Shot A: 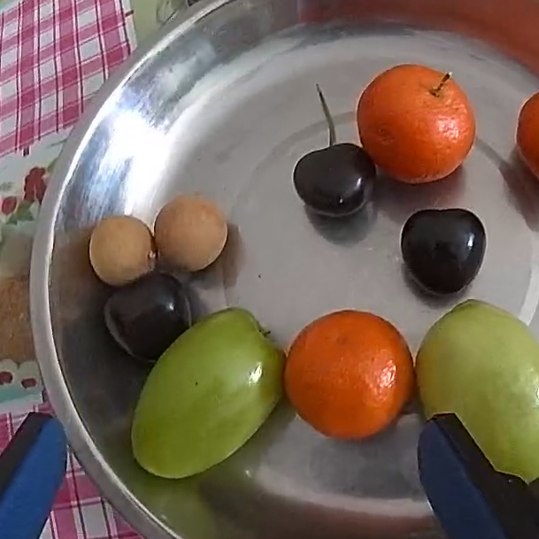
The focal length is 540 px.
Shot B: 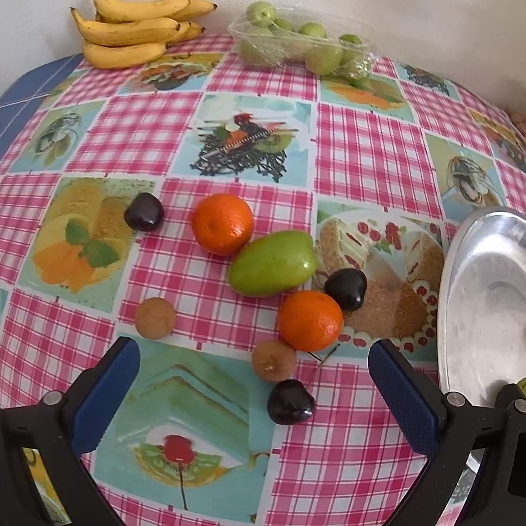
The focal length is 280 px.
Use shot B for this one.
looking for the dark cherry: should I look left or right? right
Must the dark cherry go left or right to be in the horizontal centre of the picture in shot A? right
